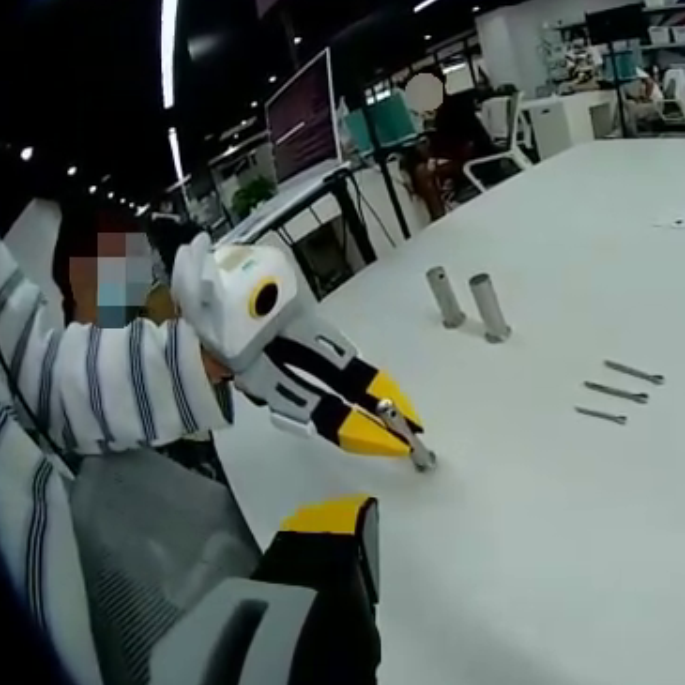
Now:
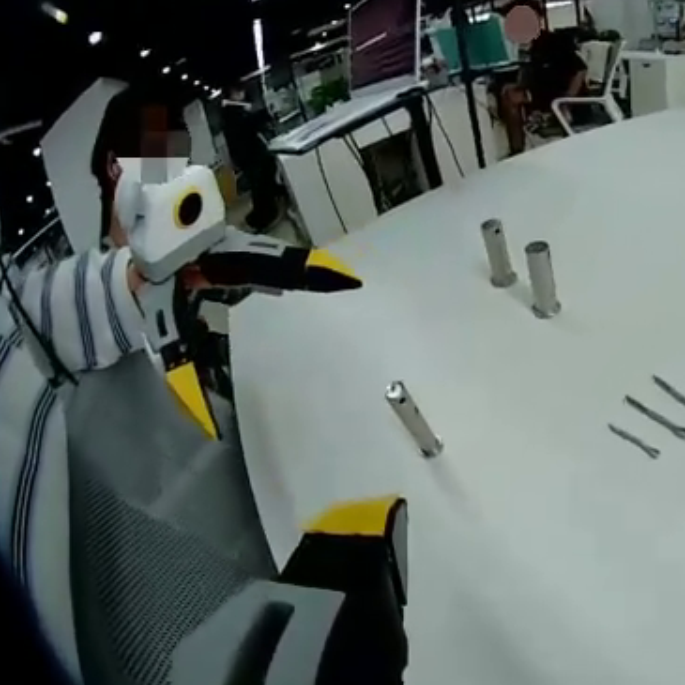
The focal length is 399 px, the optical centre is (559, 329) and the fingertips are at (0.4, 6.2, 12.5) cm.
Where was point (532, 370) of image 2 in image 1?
[497, 384]
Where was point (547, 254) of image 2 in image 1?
[489, 284]
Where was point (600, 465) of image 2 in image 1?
[571, 444]
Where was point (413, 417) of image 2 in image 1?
[405, 432]
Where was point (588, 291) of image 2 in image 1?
[530, 316]
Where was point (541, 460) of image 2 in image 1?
[522, 451]
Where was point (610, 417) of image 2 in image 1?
[574, 401]
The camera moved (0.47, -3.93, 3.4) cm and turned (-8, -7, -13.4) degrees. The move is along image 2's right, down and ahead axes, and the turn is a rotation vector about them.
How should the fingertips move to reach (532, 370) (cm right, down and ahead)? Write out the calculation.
Match in image 1: (497, 384)
Lens distortion: small
Without the rotation = (497, 384) rotated by (8, 7, 13.4) degrees = (542, 318)
Disparity in y = 318 − 370 = -52 px
Pixels from centre = 318 − 329 = -11 px
Depth = (focal length × move down − pixels from centre × move ahead) ÷ disparity = (399 × (-3.93) − (-11) × 3.4) ÷ (-52) = (-1568.07 − (-37.4)) ÷ (-52) = -1530.67 ÷ (-52) = 29.4 cm
Right of the camera = (x − centre x) × depth ÷ focal length = (532 − 559) × 29.4 ÷ 399 = -2.0 cm
Down from the camera = (y − centre y) × depth ÷ focal length = (370 − 329) × 29.4 ÷ 399 = 3.0 cm
From the fingertips = (right, down, depth) − fingertips = (-2.0, 3.0, 29.4) − (0.4, 6.2, 12.5) = (-2.4, -3.2, 16.9) cm
If I closed now, would that point be between the fingertips? no
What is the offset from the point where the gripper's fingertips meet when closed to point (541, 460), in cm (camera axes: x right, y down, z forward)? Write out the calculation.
Match in image 1: (522, 451)
Lens distortion: small
Without the rotation = (522, 451) rotated by (8, 7, 13.4) degrees = (551, 386)
Disparity in y = 386 − 460 = -74 px
Pixels from centre = 386 − 329 = 57 px
Depth = (focal length × move down − pixels from centre × move ahead) ÷ disparity = (399 × (-3.93) − 57 × 3.4) ÷ (-74) = (-1568.07 − 193.8) ÷ (-74) = -1761.87 ÷ (-74) = 23.8 cm
Right of the camera ≈ -1.1 cm
Down from the camera ≈ 8.1 cm
From the fingertips = (right, down, depth) − fingertips = (-1.1, 8.1, 23.8) − (0.4, 6.2, 12.5) = (-1.5, 1.9, 11.3) cm
If I closed now, would that point be between the fingertips? no
